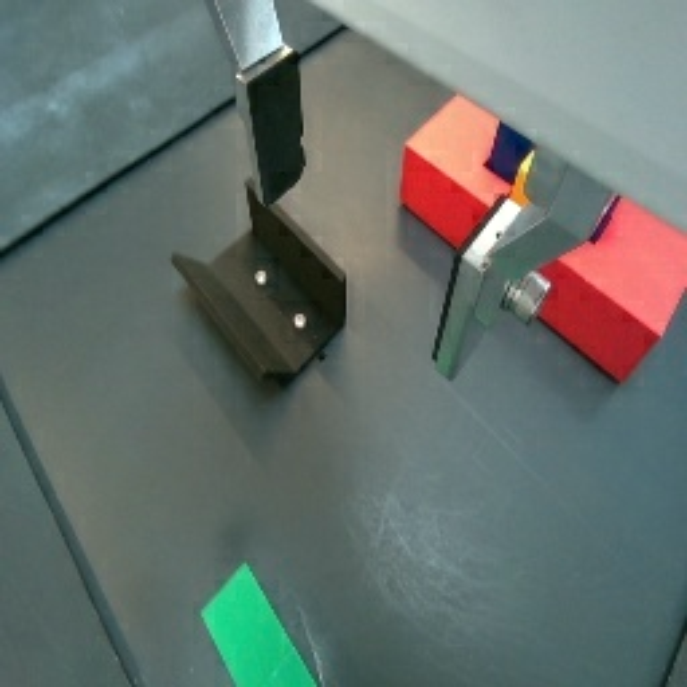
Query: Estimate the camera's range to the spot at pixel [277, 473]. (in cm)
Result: About 30.6 cm
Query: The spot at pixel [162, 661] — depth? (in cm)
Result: About 25.5 cm
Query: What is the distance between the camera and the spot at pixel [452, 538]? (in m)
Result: About 0.287 m
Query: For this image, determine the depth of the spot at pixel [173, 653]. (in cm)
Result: About 25.7 cm
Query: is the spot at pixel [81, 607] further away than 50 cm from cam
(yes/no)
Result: No
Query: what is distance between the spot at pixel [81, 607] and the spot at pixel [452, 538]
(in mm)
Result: About 238 mm
